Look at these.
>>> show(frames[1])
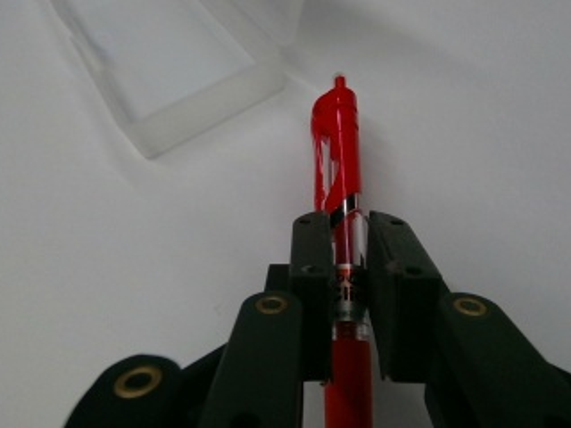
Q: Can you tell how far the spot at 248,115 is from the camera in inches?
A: I'd say 6.7 in.
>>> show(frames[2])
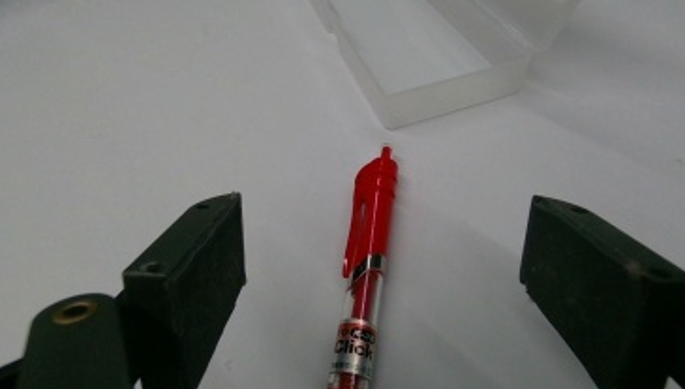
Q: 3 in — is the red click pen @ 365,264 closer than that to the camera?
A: nope
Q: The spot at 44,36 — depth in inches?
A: Roughly 10.9 in from the viewpoint.
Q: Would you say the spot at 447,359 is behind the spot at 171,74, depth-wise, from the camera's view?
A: nope
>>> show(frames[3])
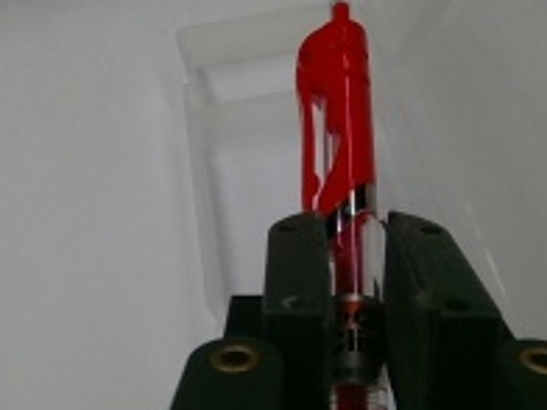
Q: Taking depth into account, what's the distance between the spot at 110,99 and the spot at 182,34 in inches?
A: Roughly 1.6 in.
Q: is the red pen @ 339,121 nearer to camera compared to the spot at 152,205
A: yep
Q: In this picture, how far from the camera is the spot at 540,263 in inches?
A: Estimated at 7.4 in.
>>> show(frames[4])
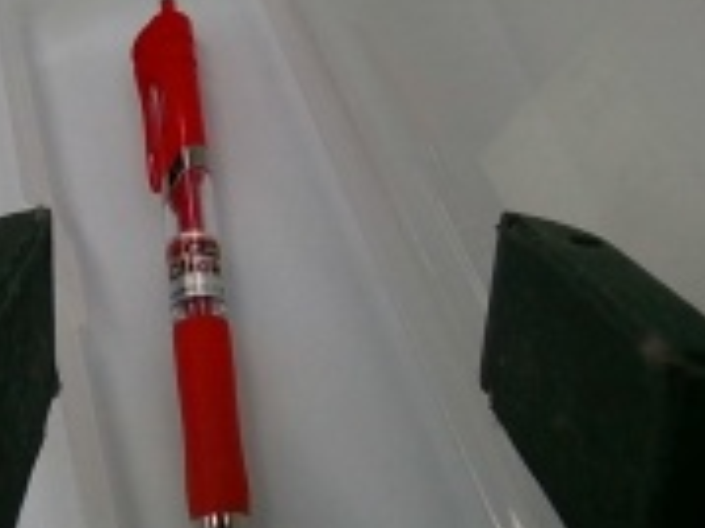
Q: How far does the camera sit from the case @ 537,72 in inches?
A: The depth is 5.8 in.
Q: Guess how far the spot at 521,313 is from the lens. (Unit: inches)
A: Its depth is about 3.9 in.
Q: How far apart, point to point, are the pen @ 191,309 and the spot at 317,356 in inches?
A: Somewhere around 1.1 in.
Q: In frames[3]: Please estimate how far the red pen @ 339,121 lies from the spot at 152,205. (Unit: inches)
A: They're about 4.7 in apart.
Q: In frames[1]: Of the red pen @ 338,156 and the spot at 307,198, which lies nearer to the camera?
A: The red pen @ 338,156, I think.
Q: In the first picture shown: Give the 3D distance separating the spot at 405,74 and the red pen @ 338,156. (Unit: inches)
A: That's roughly 3.5 in.
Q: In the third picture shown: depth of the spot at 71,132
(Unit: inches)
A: It's about 9.3 in away.
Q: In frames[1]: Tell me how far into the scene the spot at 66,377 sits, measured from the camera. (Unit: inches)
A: 5.0 in.
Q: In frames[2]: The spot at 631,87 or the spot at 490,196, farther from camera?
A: It would be the spot at 631,87.
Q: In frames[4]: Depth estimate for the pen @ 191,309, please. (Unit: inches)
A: It's roughly 6.7 in from the lens.
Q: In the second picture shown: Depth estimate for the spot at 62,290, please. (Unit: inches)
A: Maybe 5.9 in.
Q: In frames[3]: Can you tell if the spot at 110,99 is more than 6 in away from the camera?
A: yep
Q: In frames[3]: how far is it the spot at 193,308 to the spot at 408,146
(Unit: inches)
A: That's roughly 3.7 in.
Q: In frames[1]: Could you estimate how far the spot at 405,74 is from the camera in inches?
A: The spot at 405,74 sits about 6.7 in away.
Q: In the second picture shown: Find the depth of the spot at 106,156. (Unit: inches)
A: 7.6 in, roughly.
